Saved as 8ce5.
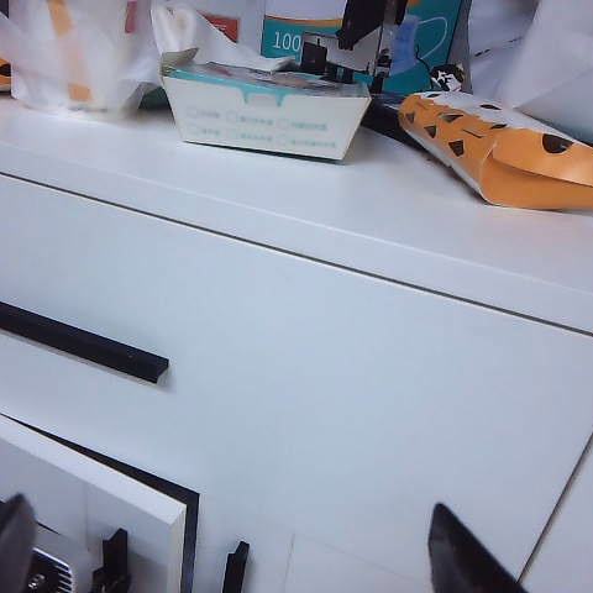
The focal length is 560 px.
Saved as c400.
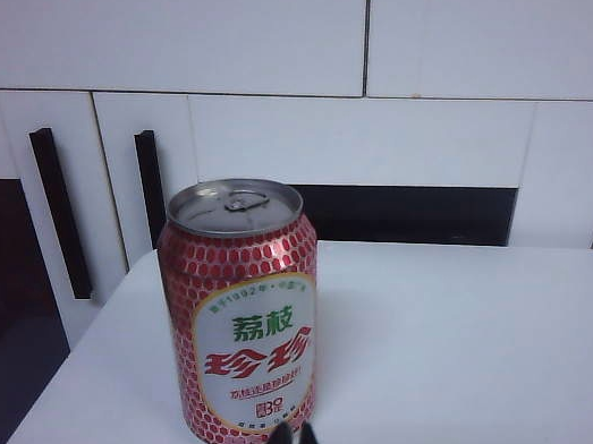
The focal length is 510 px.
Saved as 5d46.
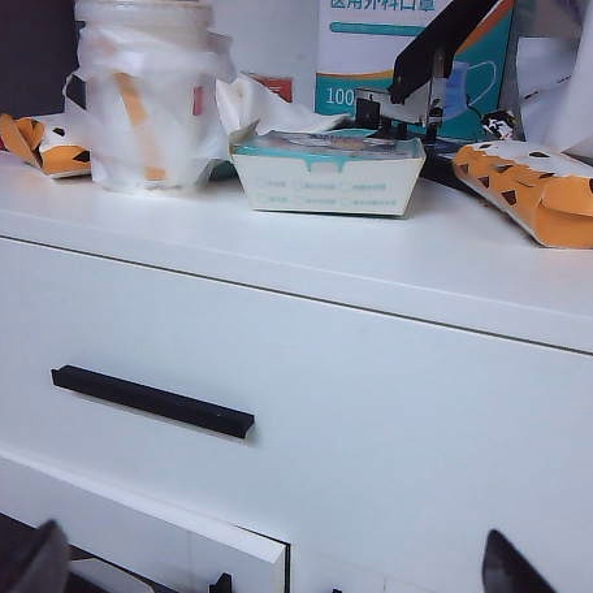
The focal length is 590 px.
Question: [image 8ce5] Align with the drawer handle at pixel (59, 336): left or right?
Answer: Left.

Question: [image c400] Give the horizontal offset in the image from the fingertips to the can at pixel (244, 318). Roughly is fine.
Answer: 3 cm left.

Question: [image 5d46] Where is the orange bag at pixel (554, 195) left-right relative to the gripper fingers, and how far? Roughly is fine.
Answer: 13 cm right.

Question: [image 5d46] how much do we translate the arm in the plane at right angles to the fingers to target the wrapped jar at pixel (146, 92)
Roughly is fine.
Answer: 12 cm left, then 0 cm up.

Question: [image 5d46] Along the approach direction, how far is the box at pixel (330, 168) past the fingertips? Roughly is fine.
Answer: 30 cm.

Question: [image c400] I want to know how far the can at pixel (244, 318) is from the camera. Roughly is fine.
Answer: 20 cm.

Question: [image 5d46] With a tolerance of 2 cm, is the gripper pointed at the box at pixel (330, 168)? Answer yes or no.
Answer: No.

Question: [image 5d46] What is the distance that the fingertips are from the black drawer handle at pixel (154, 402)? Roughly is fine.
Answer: 31 cm.

